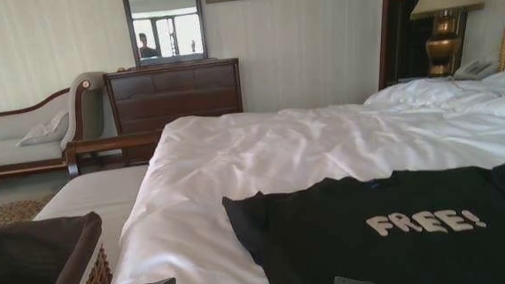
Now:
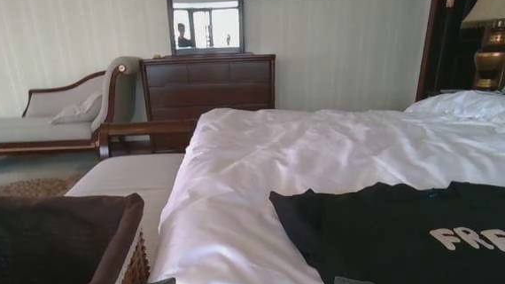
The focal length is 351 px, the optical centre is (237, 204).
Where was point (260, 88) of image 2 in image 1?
[227, 92]
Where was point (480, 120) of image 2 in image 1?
[430, 107]
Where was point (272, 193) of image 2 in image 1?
[224, 198]
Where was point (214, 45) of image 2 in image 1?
[180, 52]
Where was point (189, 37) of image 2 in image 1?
[154, 46]
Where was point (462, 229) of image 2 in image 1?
[395, 215]
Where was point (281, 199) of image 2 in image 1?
[231, 203]
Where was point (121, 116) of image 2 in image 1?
[91, 132]
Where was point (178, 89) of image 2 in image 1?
[145, 99]
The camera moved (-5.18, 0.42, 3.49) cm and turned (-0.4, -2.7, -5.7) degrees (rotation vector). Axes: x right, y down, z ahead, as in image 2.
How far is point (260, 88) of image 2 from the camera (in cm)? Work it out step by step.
Match in image 1: (227, 92)
Lens distortion: small
Corrected for the turn = (227, 92) rotated by (0.4, 2.7, 5.7) degrees = (255, 90)
Shift in x = 255 - 260 = -5 px, too small to triangulate
Estimated depth ~ 303.0 cm
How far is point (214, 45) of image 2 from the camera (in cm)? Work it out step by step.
Match in image 1: (180, 52)
Lens distortion: small
Corrected for the turn = (180, 52) rotated by (0.4, 2.7, 5.7) degrees = (212, 46)
Shift in x = 212 - 214 = -2 px, too small to triangulate
Estimated depth ~ 327.8 cm
